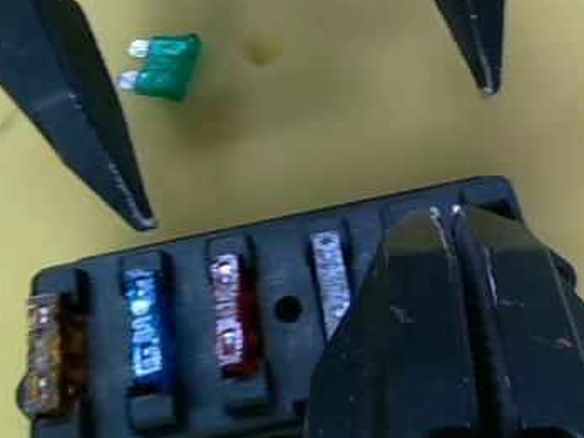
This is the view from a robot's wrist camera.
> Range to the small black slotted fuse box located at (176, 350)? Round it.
11 cm
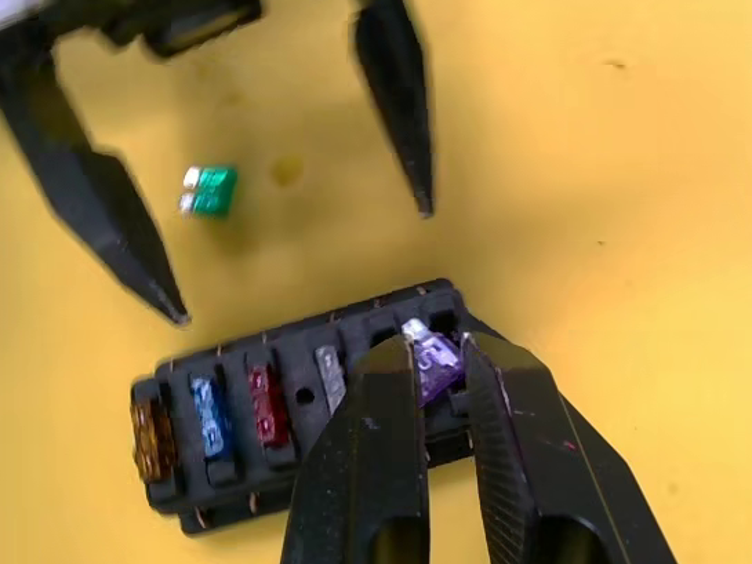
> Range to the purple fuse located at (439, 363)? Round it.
13 cm
